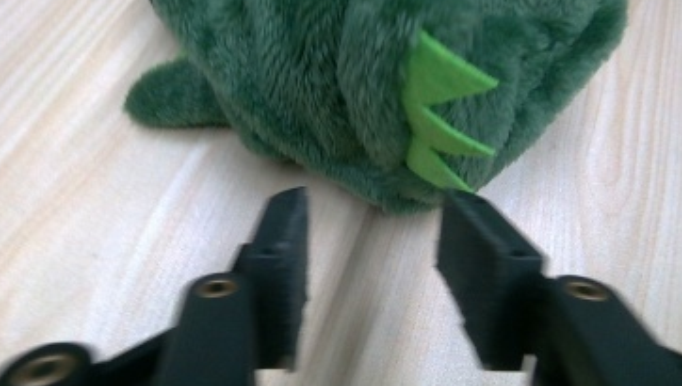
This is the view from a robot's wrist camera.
The camera is separated from the toy located at 392,63 by 10.1 centimeters.
Looking at point 27,36 and point 61,191, the camera sits closer to point 61,191.
Relative to the camera, point 200,204 sits at a depth of 14.8 centimeters.
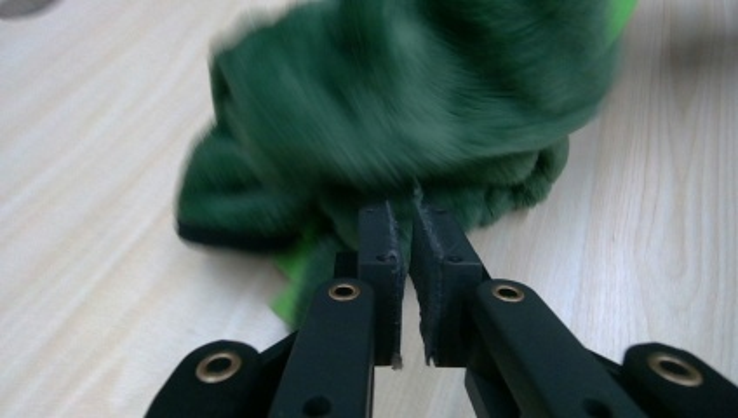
The camera is separated from point 716,49 by 22.9 centimeters.
Looking at point 67,363 and point 693,178, the camera sits closer to point 67,363.
Relative to the camera, point 67,96 sits at a depth of 22.6 centimeters.
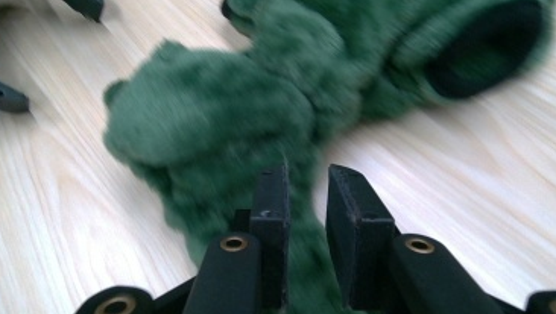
The camera is separated from the dark open cuff located at 485,49 by 14.6 centimeters.
Looking at point 234,44 and point 301,47, the camera sits closer to point 301,47.
Relative to the camera, point 22,123 sits at a depth of 19.5 centimeters.
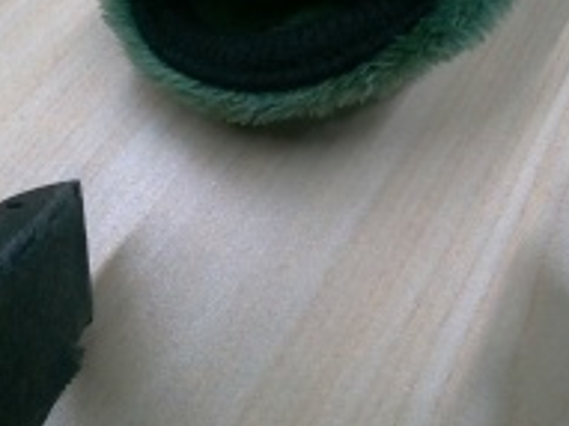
The camera is separated from point 230,400 by 10.0 centimeters.
Relative to the camera, point 481,338 sits at a depth of 10.3 centimeters.
